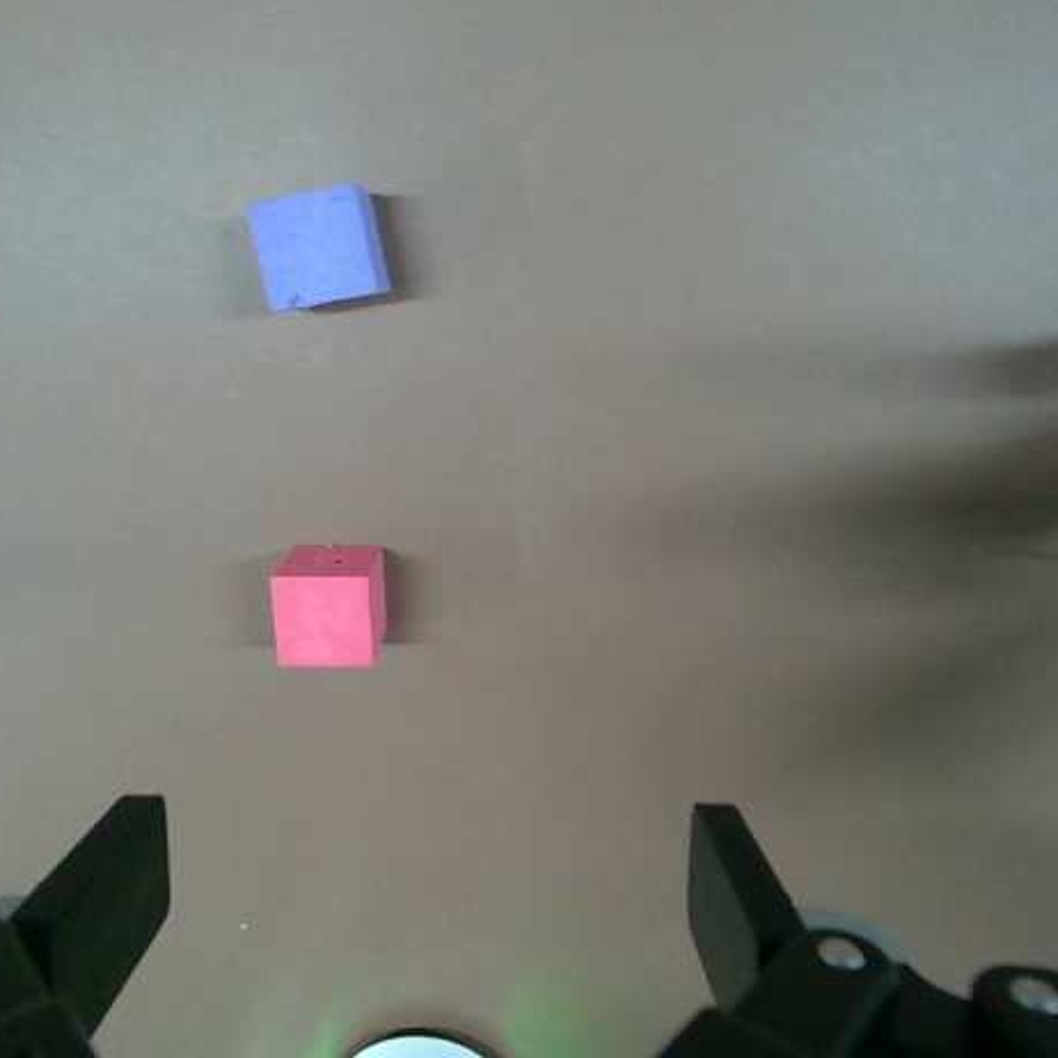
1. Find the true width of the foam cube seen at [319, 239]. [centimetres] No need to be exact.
7
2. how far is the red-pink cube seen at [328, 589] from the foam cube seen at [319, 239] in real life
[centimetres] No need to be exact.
20
